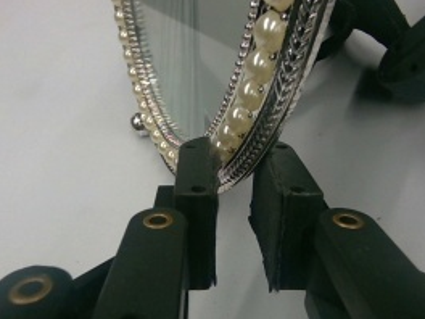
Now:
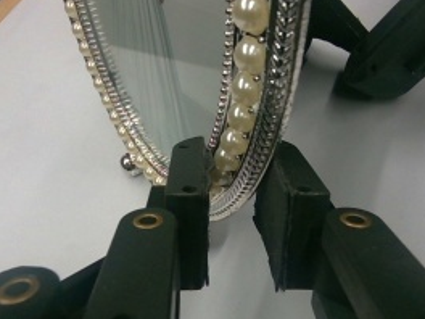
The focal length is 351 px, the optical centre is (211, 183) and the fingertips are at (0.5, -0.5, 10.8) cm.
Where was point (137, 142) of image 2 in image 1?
[150, 103]
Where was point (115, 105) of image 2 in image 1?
[135, 61]
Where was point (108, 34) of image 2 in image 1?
out of view
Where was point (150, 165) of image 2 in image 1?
[158, 128]
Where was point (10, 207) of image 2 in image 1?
[16, 168]
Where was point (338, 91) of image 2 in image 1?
[367, 89]
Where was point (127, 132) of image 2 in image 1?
[142, 92]
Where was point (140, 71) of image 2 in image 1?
[165, 31]
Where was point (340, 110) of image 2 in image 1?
[366, 108]
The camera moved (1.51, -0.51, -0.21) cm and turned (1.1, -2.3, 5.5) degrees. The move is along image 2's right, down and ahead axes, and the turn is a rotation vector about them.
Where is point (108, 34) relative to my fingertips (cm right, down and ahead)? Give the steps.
Same point in image 1: out of view, so can't triangulate
Estimated depth ≈ 14.3 cm
Right of the camera = (x - centre x) × depth / focal length = (108 - 211) × 14.3 / 351 = -4.2 cm
Down from the camera = (y - centre y) × depth / focal length = (34 - 183) × 14.3 / 351 = -6.1 cm
Offset = (right, down, depth) - fingertips = (-4.2, -6.1, 14.3) - (0.5, -0.5, 10.8) = (-4.7, -5.6, 3.5) cm
Is that point where the fingertips would close? no
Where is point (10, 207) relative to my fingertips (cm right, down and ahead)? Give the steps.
Same point in image 1: (16, 168)
Lens distortion: small
Corrected for the turn = (16, 168) rotated by (-1.1, 2.3, -5.5) degrees = (34, 193)
Disparity in x = 34 - 10 = 24 px
Pixels from centre = 34 - 211 = -177 px
Depth = (focal length × move right - pixels from centre × move ahead) / disparity = (351 × 1.51 - (-177) × (-0.21)) / 24 = (530.01 - 37.17) / 24 = 492.84 / 24 = 20.5 cm
Right of the camera = (x - centre x) × depth / focal length = (10 - 211) × 20.5 / 351 = -11.7 cm
Down from the camera = (y - centre y) × depth / focal length = (207 - 183) × 20.5 / 351 = 1.4 cm
Offset = (right, down, depth) - fingertips = (-11.7, 1.4, 20.5) - (0.5, -0.5, 10.8) = (-12.2, 1.9, 9.7) cm
Is that point where the fingertips would close? no
